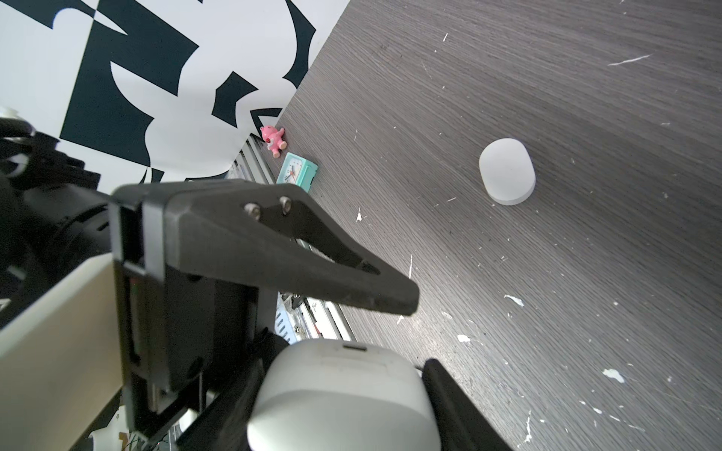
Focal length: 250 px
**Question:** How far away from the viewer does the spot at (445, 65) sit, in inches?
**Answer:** About 12.7 inches.

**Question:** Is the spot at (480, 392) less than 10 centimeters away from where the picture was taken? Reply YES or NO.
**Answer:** NO.

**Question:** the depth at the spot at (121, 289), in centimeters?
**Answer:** About 8.3 centimeters.

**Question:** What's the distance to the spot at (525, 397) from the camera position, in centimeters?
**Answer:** About 21.9 centimeters.

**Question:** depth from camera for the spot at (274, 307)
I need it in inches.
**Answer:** About 5.7 inches.

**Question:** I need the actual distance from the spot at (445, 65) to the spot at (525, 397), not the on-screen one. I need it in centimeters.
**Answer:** About 34.9 centimeters.

